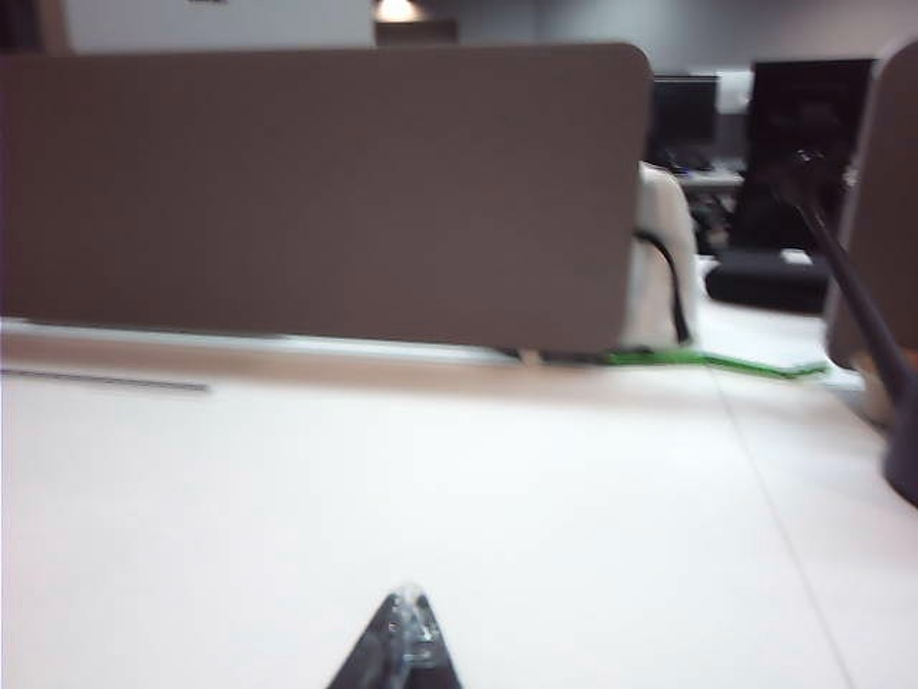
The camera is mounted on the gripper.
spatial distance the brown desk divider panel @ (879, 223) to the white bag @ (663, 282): 213 mm
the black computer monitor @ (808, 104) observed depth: 2735 mm
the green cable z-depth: 756 mm
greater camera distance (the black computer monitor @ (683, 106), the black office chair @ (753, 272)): the black computer monitor
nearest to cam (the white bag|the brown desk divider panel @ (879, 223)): the brown desk divider panel
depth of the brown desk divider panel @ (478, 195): 682 mm
